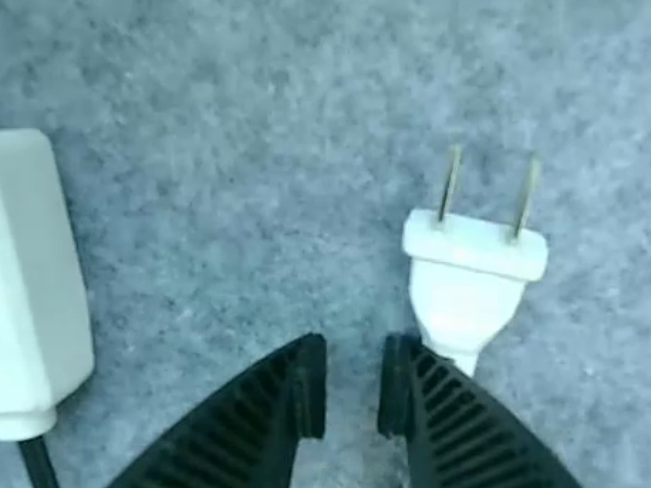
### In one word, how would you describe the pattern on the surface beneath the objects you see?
Mottled

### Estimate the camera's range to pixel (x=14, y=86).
12.2 centimeters

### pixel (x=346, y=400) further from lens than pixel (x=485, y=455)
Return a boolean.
True

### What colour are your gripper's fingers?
Black or dark grey

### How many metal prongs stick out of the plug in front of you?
The plug has two metal prongs.

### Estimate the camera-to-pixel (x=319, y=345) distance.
11.8 centimeters

